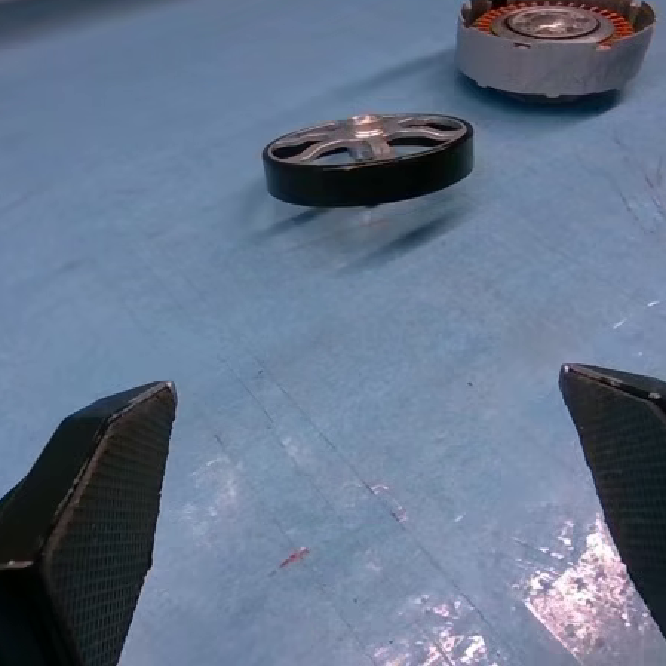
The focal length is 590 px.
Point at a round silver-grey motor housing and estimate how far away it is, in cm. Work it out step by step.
Pixel: (554, 42)
Edges: (459, 34), (647, 49)
Apparent size = sqrt((647 - 459)^2 + (49 - 34)^2) = 189 px
Actual size: about 9.1 cm
Depth = focal length * actual size / apparent size = 590 * 9.1 / 189 = 28.4 cm
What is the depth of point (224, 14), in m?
0.405
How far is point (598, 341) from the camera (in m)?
0.191
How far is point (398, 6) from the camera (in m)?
0.398
